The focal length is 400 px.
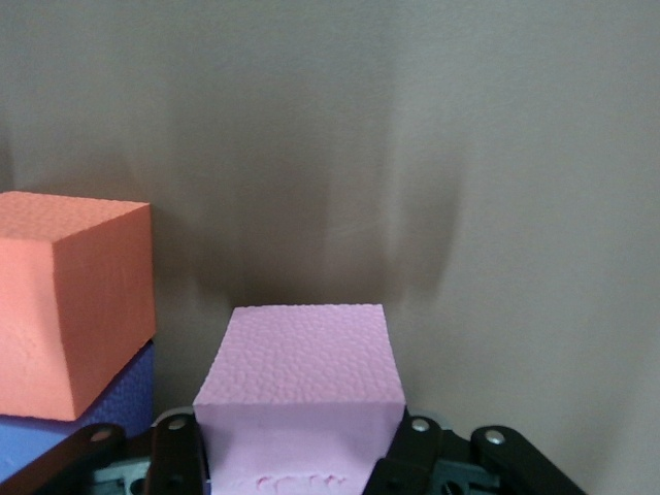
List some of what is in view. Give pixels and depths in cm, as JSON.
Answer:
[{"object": "orange block", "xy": [72, 299], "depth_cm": 12.5}, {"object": "pink block", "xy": [300, 396], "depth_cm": 11.1}]

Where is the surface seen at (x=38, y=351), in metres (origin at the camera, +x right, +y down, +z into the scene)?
(-0.090, 0.030, 0.122)

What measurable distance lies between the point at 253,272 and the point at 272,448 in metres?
0.08

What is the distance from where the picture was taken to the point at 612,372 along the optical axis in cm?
18.5

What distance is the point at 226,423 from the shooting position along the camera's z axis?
0.11m

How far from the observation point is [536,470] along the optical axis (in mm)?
94

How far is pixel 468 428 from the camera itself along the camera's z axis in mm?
196

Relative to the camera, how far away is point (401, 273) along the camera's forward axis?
174 mm

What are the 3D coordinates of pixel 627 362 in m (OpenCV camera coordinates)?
(0.136, 0.051, 0.183)

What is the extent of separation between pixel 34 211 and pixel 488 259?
0.579 feet

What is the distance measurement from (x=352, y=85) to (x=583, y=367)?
0.16 meters

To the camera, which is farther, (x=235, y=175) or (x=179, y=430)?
(x=235, y=175)

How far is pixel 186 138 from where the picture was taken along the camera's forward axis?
0.526 ft

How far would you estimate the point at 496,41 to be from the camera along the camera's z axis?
0.15m

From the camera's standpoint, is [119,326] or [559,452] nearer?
[119,326]

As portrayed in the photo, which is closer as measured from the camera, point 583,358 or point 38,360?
point 38,360

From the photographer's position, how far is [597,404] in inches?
7.49
